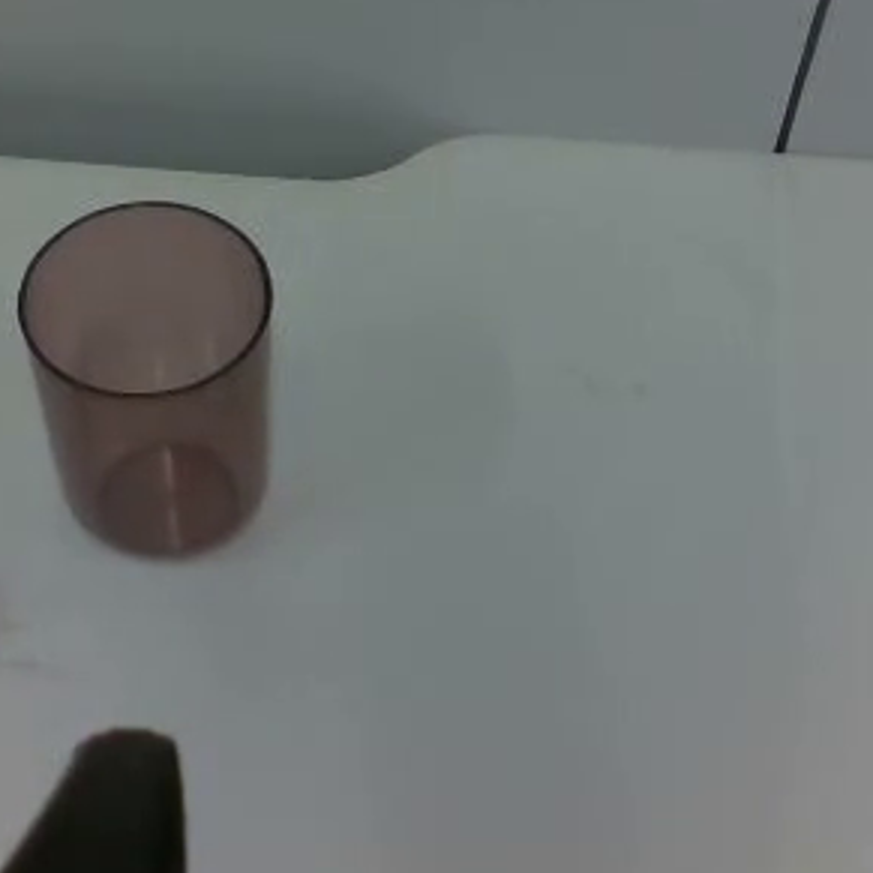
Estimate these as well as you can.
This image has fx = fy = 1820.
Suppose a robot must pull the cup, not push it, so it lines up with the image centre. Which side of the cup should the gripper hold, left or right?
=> Right
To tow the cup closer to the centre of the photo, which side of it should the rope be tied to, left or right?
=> Right
